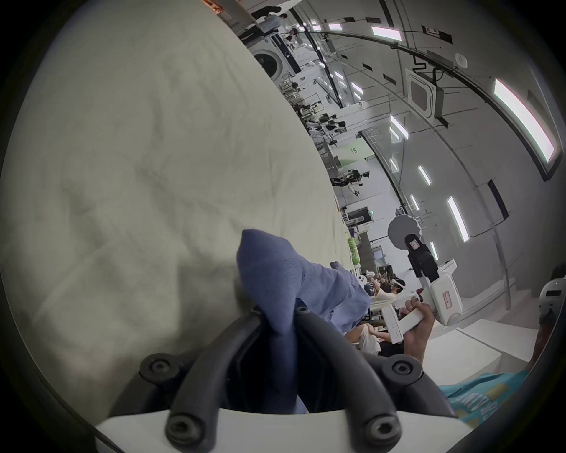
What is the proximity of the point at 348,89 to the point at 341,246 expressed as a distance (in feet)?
29.30

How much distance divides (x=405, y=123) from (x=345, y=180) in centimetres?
591.0

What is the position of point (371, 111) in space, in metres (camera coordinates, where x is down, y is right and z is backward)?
(-5.007, 3.825, -5.497)

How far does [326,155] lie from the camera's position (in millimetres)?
5953

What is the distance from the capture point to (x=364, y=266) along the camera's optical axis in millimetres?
3336

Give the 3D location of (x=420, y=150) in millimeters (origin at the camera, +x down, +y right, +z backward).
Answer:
(-3494, 6315, -5439)

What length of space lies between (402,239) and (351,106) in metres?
6.12

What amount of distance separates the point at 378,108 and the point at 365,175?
4.25m

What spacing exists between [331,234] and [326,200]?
7.12 inches

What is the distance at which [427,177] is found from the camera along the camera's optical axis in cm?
555.3

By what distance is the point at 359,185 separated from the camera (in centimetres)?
437.4

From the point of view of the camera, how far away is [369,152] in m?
4.83

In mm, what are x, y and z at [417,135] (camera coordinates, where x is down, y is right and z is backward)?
(-4152, 6115, -5231)

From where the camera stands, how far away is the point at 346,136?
6611 mm

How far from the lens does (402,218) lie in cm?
324.1

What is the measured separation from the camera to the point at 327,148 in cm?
495.5

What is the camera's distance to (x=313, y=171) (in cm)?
63.0
